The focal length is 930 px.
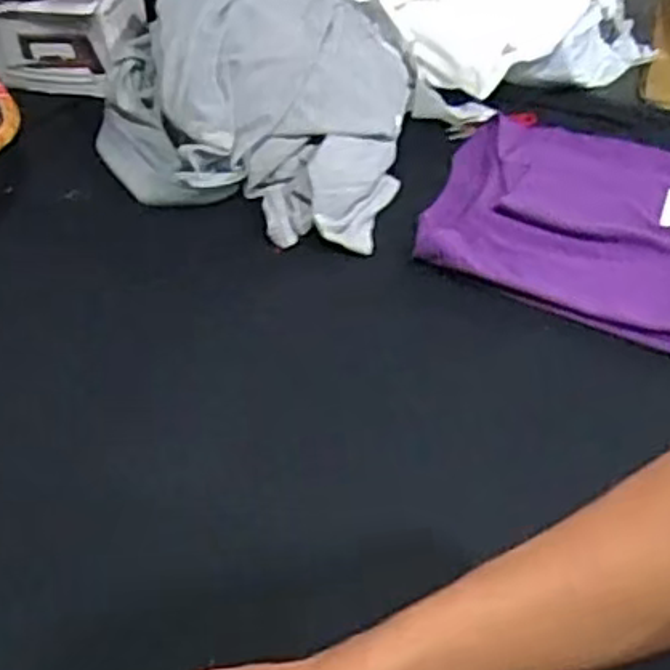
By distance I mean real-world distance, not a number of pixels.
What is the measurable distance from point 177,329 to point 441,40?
0.46 m

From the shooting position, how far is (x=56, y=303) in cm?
87.8

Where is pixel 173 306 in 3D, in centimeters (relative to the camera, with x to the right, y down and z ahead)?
(-15.4, -2.8, 88.5)

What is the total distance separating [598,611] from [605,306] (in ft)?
1.40

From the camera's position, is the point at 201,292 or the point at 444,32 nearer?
the point at 201,292

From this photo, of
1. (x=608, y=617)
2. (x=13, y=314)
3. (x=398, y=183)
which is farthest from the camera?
(x=398, y=183)

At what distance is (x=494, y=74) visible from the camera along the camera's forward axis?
40.65 inches

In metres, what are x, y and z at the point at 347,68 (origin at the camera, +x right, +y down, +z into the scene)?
(0.013, -0.284, 0.969)

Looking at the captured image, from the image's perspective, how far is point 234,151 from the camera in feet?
3.05

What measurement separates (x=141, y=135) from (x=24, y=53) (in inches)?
7.84

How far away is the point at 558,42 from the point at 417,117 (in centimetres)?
18.0

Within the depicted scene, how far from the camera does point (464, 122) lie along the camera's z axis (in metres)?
1.06

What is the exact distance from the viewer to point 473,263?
34.94 inches

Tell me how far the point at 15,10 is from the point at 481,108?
0.54 metres

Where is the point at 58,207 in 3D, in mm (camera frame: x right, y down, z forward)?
(-284, -131, 940)

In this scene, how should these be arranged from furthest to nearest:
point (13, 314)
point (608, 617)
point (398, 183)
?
point (398, 183) → point (13, 314) → point (608, 617)

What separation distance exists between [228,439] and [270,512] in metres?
0.08

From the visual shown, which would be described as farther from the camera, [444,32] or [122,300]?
[444,32]

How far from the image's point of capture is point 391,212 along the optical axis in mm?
950

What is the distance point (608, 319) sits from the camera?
0.85m

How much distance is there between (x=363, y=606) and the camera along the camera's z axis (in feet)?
2.49

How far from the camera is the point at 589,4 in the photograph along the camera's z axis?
3.594ft

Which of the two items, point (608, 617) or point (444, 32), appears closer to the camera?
point (608, 617)
